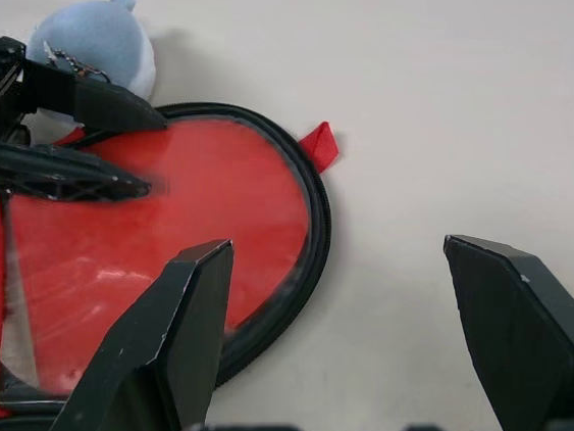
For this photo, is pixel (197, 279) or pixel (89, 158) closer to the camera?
Pixel (197, 279).
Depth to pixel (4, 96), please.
18.8 centimetres.
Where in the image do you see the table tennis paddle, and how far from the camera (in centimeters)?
Can't see any table tennis paddle.
